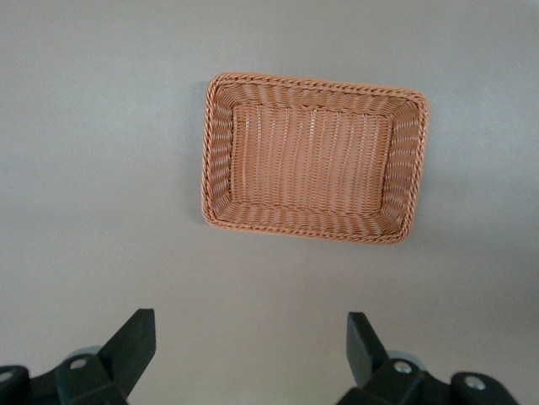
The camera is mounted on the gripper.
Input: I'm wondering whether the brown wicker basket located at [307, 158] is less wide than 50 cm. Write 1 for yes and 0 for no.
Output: 1
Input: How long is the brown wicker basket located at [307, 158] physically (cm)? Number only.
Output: 34.4
